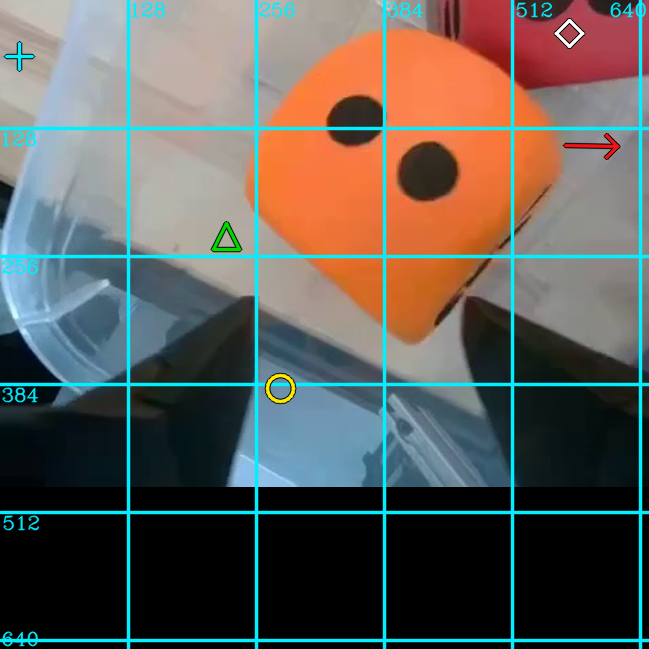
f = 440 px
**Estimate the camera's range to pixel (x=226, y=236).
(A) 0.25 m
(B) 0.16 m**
(A)

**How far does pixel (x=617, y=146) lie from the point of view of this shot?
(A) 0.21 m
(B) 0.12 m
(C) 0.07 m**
(A)

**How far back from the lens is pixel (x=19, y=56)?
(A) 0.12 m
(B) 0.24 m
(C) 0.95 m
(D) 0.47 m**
(B)

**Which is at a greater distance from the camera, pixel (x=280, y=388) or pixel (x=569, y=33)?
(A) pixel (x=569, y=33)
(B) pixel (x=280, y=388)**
(B)

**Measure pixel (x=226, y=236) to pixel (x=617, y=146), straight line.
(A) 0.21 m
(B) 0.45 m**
(A)

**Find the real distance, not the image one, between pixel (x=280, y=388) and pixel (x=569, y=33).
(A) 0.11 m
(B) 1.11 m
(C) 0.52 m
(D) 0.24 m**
(D)

